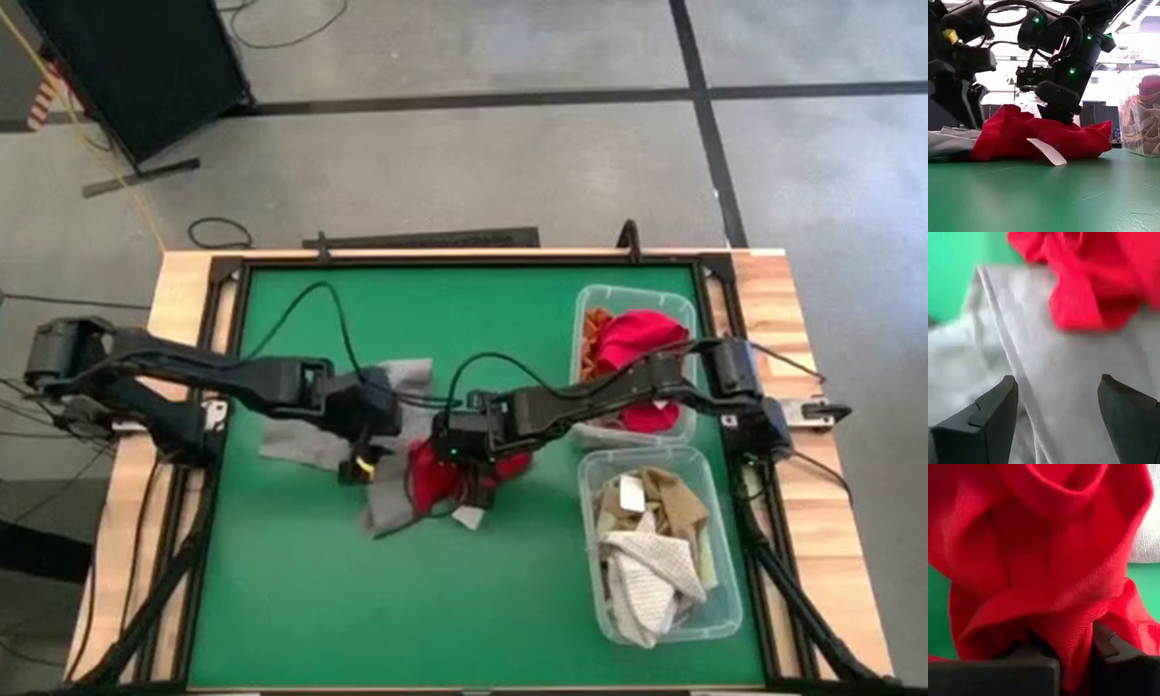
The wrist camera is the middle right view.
Measured from the camera, the farther of the spot at pixel column 933, row 252 and the flat grey cloth towel seen at column 1043, row 392 is the spot at pixel column 933, row 252.
From the look of it, the spot at pixel column 1055, row 302 is five inches from the camera.
In terms of distance to the camera, between the spot at pixel column 937, row 348 and the spot at pixel column 1091, row 432 the larger belongs to the spot at pixel column 937, row 348.
Of the two, the spot at pixel column 1054, row 336 and the spot at pixel column 953, row 259, the one nearest the camera is the spot at pixel column 1054, row 336.
From the flat grey cloth towel seen at column 1043, row 392 to the spot at pixel column 953, row 259 it is five inches.
Measured in 3D, the distance from the spot at pixel column 1055, row 302 to the spot at pixel column 1134, row 380 is three inches.
